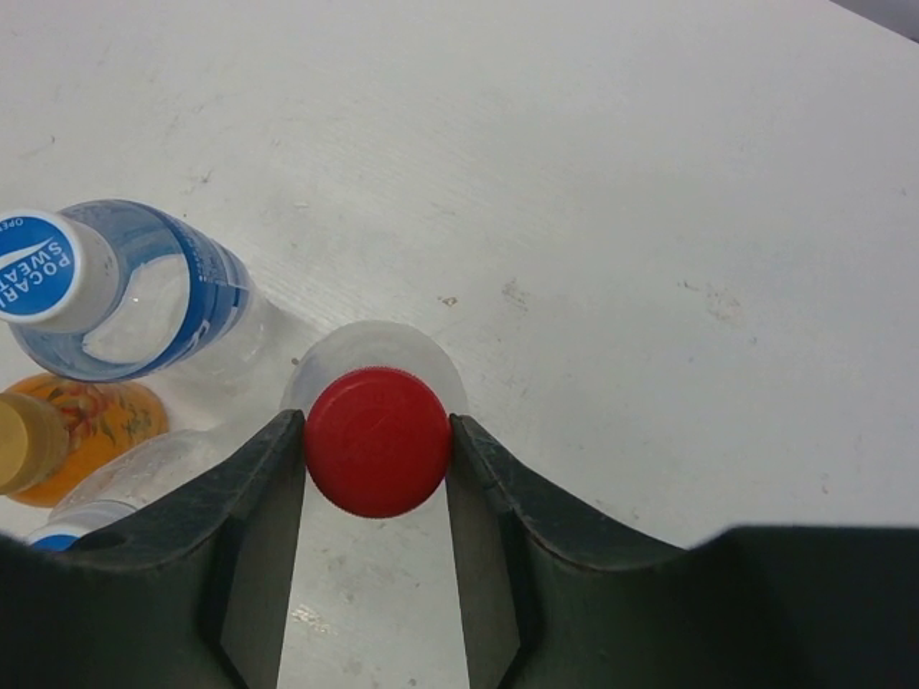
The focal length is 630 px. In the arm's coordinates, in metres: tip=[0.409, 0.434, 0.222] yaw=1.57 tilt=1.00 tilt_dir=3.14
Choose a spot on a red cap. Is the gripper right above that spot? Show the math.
Red cap: at (379, 419)
Spot straight below the gripper: (373, 419)
Offset right in the image ≈ 0.001 m
Offset up in the image ≈ 0.000 m
Image right, in the arm's axes = (cos(yaw), sin(yaw)) = (cos(1.57), sin(1.57)) = (0.001, 1.000)
Image up, in the arm's axes = (-sin(yaw), cos(yaw)) = (-1.000, 0.001)
Move = offset right * image right + offset up * image up = 0.001 * (0.001, 1.000) + 0.000 * (-1.000, 0.001) = (0.000, 0.001) m
Goal = tip + move = (0.409, 0.434) + (0.000, 0.001) = (0.409, 0.435) m
Distance to move = sqrt(0.000^2 + 0.001^2) = 0.001 m
Lined up (within 0.02 m)? 0.001 < 0.02, so yes
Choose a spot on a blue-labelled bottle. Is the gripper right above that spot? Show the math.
Blue-labelled bottle: at (118, 293)
Spot straight below the gripper: (373, 419)
Offset right in the image ≈ -0.072 m
Offset up in the image ≈ 0.036 m
Image right, in the arm's axes = (cos(yaw), sin(yaw)) = (cos(1.57), sin(1.57)) = (0.001, 1.000)
Image up, in the arm's axes = (-sin(yaw), cos(yaw)) = (-1.000, 0.001)
Move = offset right * image right + offset up * image up = -0.072 * (0.001, 1.000) + 0.036 * (-1.000, 0.001) = (-0.036, -0.072) m
Goal = tip + move = (0.409, 0.434) + (-0.036, -0.072) = (0.373, 0.362) m
Distance to move = sqrt((-0.036)^2 + (-0.072)^2) = 0.080 m
Lined up (within 0.02 m)? 0.080 >= 0.02, so no
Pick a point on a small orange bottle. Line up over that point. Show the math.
Small orange bottle: at (25, 438)
Spot straight below the gripper: (373, 419)
Offset right in the image ≈ -0.136 m
Offset up in the image ≈ -0.006 m
Image right, in the arm's axes = (cos(yaw), sin(yaw)) = (cos(1.57), sin(1.57)) = (0.001, 1.000)
Image up, in the arm's axes = (-sin(yaw), cos(yaw)) = (-1.000, 0.001)
Move = offset right * image right + offset up * image up = -0.136 * (0.001, 1.000) + (-0.006) * (-1.000, 0.001) = (0.006, -0.136) m
Goal = tip + move = (0.409, 0.434) + (0.006, -0.136) = (0.415, 0.298) m
Distance to move = sqrt(0.006^2 + (-0.136)^2) = 0.136 m
Lined up already (within 0.02 m)? 0.136 >= 0.02, so no
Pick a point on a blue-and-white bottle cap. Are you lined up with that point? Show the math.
Blue-and-white bottle cap: at (42, 259)
Spot straight below the gripper: (373, 419)
Offset right in the image ≈ -0.081 m
Offset up in the image ≈ 0.040 m
Image right, in the arm's axes = (cos(yaw), sin(yaw)) = (cos(1.57), sin(1.57)) = (0.001, 1.000)
Image up, in the arm's axes = (-sin(yaw), cos(yaw)) = (-1.000, 0.001)
Move = offset right * image right + offset up * image up = -0.081 * (0.001, 1.000) + 0.040 * (-1.000, 0.001) = (-0.040, -0.081) m
Goal = tip + move = (0.409, 0.434) + (-0.040, -0.081) = (0.369, 0.353) m
Distance to move = sqrt((-0.040)^2 + (-0.081)^2) = 0.090 m
Lined up (within 0.02 m)? 0.090 >= 0.02, so no
